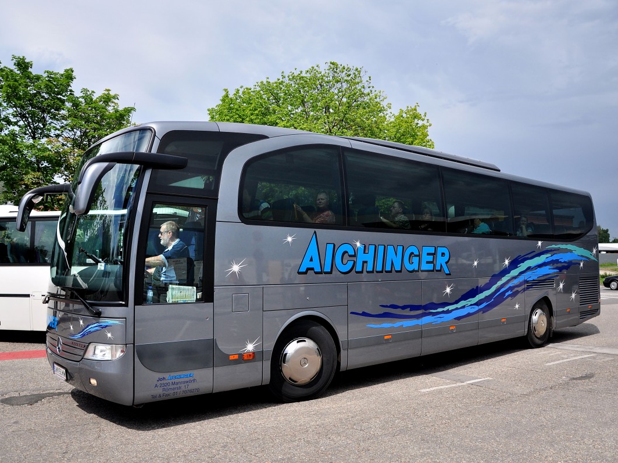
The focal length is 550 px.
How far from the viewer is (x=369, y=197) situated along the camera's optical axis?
25.2ft

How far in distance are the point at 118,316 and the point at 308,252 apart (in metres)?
2.43

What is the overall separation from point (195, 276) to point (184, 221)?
60cm

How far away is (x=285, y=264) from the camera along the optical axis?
6.65m

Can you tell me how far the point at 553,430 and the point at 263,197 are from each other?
3.91 metres

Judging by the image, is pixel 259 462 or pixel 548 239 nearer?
pixel 259 462

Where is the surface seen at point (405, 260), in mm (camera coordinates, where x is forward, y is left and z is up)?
(8139, -1426, -429)

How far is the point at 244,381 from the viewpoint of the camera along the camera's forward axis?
621 centimetres

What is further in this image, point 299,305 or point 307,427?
point 299,305

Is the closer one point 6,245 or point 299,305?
point 299,305

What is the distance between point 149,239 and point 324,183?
2.51 m

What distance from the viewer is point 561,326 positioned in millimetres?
11822

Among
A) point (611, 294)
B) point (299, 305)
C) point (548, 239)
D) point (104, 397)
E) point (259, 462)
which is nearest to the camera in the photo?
point (259, 462)

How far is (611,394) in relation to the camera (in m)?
6.84

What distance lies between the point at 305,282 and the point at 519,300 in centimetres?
559

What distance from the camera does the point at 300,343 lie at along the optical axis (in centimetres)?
677

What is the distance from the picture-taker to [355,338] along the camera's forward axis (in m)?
7.41

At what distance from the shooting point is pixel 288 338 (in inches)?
266

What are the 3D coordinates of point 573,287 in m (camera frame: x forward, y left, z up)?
(12.23, -5.88, -1.25)

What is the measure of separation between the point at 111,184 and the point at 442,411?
439cm

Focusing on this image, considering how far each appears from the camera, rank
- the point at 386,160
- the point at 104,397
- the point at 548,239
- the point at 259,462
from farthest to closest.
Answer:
the point at 548,239, the point at 386,160, the point at 104,397, the point at 259,462

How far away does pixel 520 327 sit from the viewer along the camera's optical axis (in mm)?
10691

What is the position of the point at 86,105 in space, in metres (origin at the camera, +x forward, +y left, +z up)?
(24.35, 9.77, 5.55)
